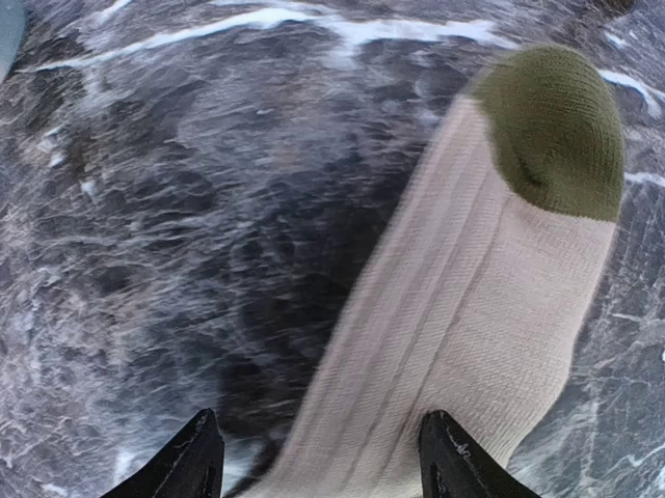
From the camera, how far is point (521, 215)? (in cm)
9.5 cm.
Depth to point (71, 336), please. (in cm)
I'd estimate 10.0 cm.
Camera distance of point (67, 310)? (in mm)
About 100 mm from the camera.
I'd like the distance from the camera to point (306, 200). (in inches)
Its depth is about 3.9 in.
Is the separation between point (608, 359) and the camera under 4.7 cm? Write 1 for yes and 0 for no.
0
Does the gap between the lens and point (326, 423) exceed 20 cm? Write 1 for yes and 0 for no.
0
